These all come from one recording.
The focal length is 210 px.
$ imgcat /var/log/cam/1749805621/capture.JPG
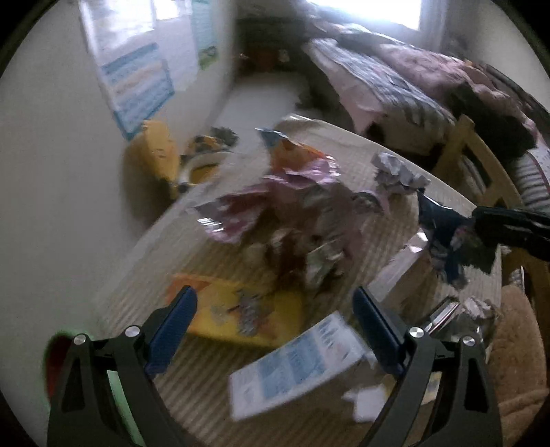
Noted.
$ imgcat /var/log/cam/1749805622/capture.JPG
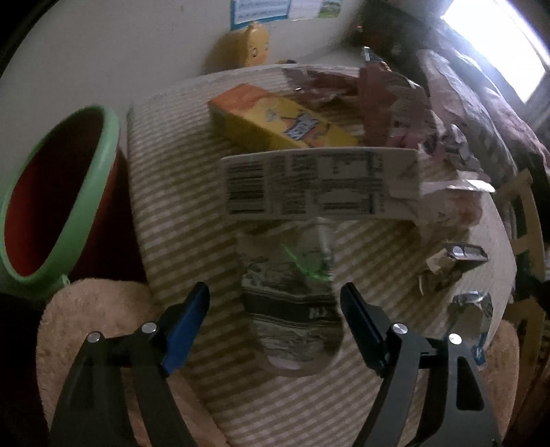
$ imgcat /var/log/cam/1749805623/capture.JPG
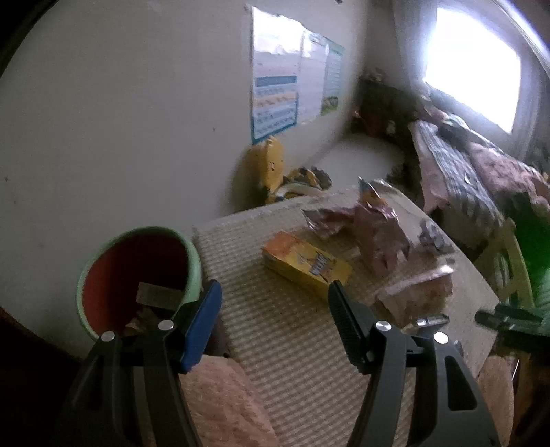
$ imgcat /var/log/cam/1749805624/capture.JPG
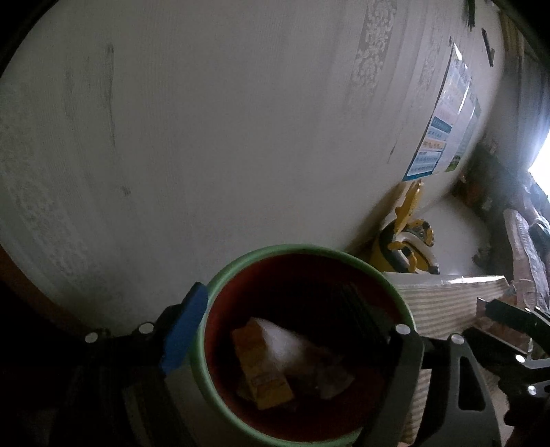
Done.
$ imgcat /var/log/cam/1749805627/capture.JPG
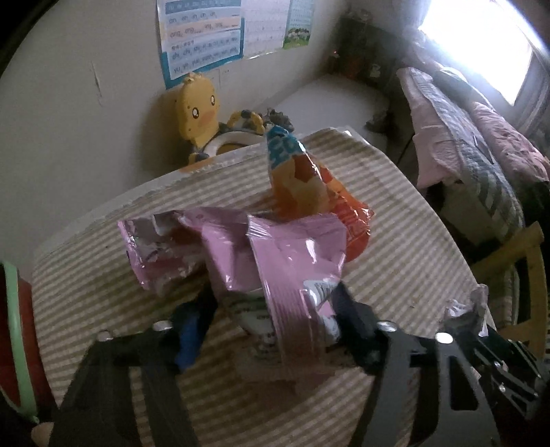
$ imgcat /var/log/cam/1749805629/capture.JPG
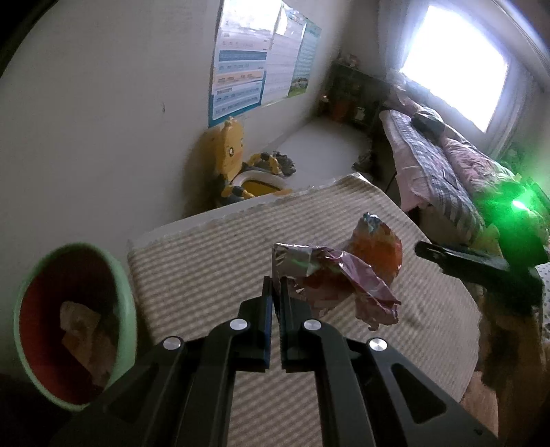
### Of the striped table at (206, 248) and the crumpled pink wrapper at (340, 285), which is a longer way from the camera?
The farther one is the striped table.

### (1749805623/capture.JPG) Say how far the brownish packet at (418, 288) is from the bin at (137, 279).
They're about 532 millimeters apart.

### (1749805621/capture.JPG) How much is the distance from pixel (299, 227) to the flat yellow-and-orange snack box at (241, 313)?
The distance is about 107 millimeters.

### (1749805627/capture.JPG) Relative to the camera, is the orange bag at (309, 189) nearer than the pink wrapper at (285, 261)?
Nope

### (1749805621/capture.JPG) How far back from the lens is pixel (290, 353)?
Roughly 139 millimeters from the viewpoint.

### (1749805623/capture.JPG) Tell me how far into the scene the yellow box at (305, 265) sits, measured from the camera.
The camera is 301 millimeters from the yellow box at (305, 265).

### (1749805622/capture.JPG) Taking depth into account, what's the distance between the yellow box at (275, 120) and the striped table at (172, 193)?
My estimate is 106 millimeters.

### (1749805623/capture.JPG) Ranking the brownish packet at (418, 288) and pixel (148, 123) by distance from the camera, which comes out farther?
Pixel (148, 123) is deeper.

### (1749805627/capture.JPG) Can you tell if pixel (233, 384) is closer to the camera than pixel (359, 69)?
Yep

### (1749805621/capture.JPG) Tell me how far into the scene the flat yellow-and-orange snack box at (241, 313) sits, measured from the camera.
181 millimeters from the camera.

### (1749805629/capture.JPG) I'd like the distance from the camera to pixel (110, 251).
Estimated at 455 millimeters.

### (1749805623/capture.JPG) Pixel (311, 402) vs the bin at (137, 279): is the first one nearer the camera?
Yep

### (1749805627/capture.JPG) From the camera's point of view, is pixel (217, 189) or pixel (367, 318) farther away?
I think pixel (217, 189).

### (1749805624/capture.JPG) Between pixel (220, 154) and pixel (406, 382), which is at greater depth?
I'd go with pixel (220, 154).

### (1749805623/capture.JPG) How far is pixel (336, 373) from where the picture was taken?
Around 221 millimeters.

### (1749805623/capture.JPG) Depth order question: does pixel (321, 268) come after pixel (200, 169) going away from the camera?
Nope

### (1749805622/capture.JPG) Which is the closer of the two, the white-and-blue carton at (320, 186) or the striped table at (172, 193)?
The white-and-blue carton is in front.

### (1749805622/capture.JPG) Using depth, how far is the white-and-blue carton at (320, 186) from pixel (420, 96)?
Close to 174 millimeters.

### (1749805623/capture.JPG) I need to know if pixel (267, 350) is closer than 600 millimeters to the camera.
Yep

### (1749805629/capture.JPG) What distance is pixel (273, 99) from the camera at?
985 millimeters.

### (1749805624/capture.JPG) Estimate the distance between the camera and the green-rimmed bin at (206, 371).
That's 141 millimeters.

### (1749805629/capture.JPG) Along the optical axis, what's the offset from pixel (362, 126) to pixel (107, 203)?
Roughly -1748 millimeters.

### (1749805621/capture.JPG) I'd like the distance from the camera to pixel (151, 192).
673 millimeters.

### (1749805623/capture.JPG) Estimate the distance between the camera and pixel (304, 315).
Maybe 281 millimeters.

